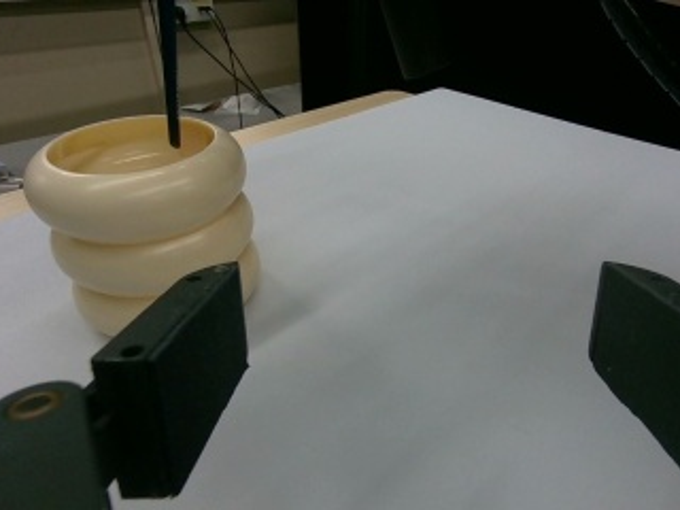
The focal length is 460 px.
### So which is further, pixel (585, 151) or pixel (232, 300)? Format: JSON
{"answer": "pixel (585, 151)"}

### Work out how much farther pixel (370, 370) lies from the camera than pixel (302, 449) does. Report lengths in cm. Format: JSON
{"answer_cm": 3.6}

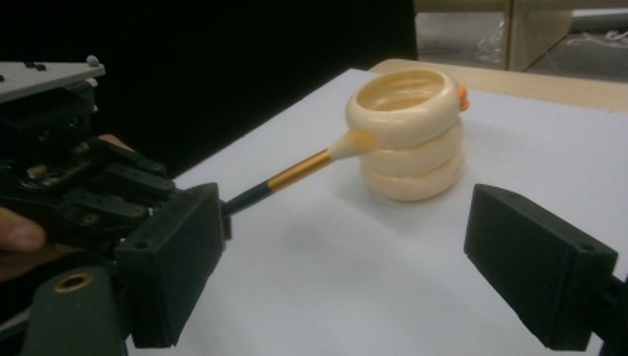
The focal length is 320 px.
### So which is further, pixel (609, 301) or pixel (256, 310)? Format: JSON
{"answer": "pixel (256, 310)"}

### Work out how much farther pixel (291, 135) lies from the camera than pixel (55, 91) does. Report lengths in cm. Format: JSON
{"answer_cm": 30.0}

